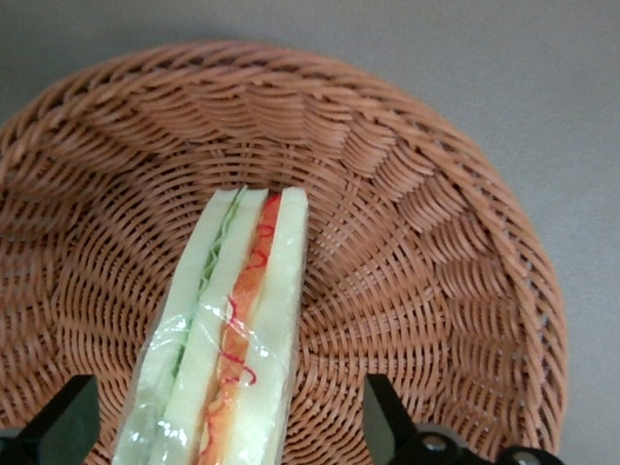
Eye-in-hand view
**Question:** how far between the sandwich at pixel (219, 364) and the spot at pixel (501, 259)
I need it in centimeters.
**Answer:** 11.8 centimeters.

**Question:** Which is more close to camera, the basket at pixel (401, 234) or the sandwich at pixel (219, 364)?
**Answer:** The sandwich.

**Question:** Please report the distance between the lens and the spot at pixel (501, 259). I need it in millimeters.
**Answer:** 186 millimeters.

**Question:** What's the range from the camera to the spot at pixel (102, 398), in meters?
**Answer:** 0.252 meters.

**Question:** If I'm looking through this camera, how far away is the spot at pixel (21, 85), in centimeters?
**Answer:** 23.8 centimeters.

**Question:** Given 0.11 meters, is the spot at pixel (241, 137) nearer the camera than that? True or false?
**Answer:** False.

